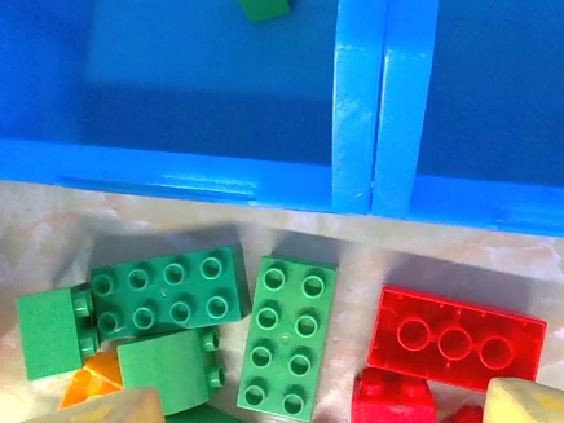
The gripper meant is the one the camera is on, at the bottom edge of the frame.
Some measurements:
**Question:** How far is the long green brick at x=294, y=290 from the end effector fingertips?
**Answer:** The fingertips are 11.3 cm from the long green brick at x=294, y=290.

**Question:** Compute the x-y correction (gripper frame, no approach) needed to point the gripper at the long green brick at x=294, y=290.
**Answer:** The alignment correction needed for the long green brick at x=294, y=290 in the gripper's frame is 1.0 cm left and 4.4 cm down.

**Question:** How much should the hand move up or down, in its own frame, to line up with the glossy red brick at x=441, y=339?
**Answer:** The TCP, moving up or down in gripper coordinates to center on the glossy red brick at x=441, y=339, needs to go 5.7 cm down.

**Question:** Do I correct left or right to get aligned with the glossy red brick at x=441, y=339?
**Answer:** Should be right.

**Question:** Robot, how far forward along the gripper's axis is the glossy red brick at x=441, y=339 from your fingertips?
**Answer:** The glossy red brick at x=441, y=339 is 9.0 cm ahead.

